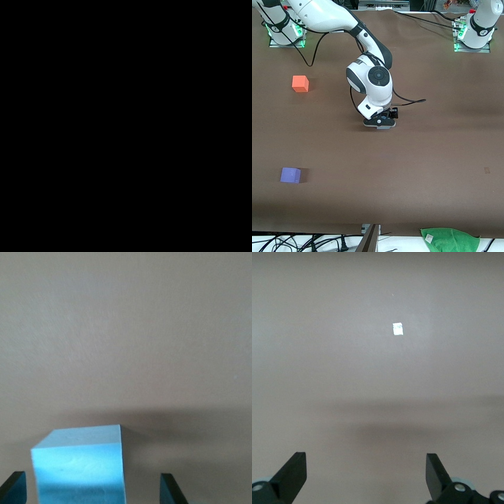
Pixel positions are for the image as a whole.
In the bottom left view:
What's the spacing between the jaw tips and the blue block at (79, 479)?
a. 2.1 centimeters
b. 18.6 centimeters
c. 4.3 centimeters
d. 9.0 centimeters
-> a. 2.1 centimeters
